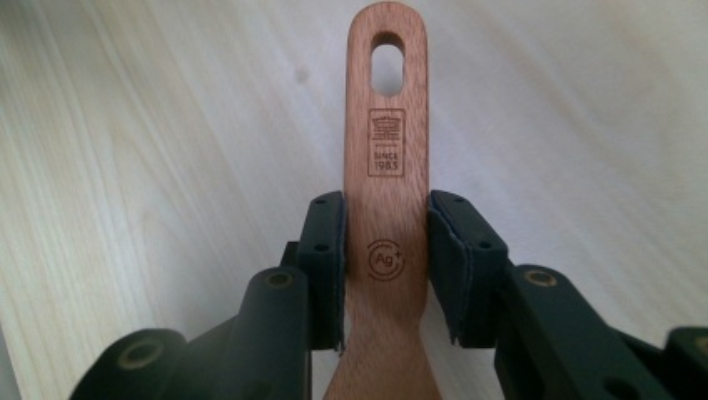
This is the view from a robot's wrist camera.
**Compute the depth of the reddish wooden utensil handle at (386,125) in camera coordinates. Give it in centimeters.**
8.9 cm

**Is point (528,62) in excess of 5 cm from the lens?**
yes

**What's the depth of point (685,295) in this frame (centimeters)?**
11.2 cm

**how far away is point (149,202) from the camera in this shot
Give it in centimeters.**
14.2 cm

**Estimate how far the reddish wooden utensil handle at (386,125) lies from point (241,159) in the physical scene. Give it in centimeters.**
7.3 cm

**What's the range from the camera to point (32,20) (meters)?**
0.170 m

